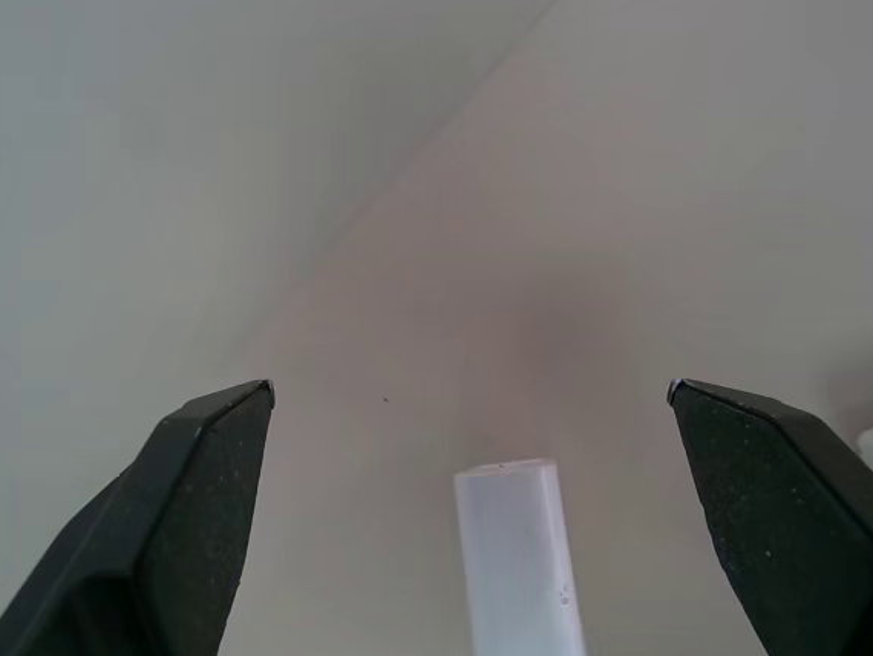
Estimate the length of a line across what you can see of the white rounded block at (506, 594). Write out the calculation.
Physical size: about 2.2 cm
Opposite edges: (468, 599), (574, 586)
Size in pixels = sqrt((574 - 468)^2 + (599 - 586)^2) = 107 px
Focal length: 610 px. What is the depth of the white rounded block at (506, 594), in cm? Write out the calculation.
Distance from the camera = focal length * physical size / size in pixels = 610 * 2.2 / 107 = 12.5 cm
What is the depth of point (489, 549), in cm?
12.7
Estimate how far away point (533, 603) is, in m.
0.12
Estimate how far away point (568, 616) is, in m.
0.12
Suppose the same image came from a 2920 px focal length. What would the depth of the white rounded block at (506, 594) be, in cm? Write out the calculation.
Distance from the camera = focal length * physical size / size in pixels = 2920 * 2.2 / 107 = 60.0 cm
